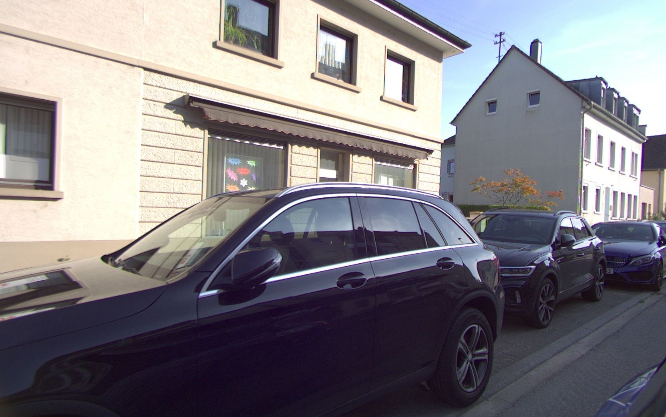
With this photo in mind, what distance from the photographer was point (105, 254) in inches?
104

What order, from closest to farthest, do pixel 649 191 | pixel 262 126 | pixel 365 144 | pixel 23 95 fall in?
pixel 23 95
pixel 262 126
pixel 365 144
pixel 649 191

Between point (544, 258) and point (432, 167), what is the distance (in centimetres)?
798

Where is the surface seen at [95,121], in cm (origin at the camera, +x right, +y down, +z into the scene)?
(-408, -142, 632)

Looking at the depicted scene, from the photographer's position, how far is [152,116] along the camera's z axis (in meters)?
6.94

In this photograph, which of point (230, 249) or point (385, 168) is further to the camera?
point (385, 168)

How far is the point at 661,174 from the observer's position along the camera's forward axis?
129 feet

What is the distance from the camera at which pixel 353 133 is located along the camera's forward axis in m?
10.1

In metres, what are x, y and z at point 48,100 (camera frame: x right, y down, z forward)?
(-4.63, -1.69, 5.97)

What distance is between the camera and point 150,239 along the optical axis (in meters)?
2.75

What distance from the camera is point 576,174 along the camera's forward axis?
22598 millimetres

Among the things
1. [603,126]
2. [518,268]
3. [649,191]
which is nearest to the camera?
[518,268]

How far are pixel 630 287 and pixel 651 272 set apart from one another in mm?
477

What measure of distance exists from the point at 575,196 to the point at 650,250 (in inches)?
651

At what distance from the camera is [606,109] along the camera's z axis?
24.1 m

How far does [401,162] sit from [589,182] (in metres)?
17.7

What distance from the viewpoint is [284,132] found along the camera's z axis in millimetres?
8902

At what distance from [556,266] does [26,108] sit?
849 centimetres

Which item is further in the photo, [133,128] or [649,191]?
[649,191]

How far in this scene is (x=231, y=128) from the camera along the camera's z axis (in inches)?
315

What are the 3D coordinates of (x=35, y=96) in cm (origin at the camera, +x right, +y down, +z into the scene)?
(-469, -170, 577)

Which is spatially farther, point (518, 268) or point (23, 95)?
point (23, 95)

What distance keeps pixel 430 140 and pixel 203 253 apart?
10.8 m
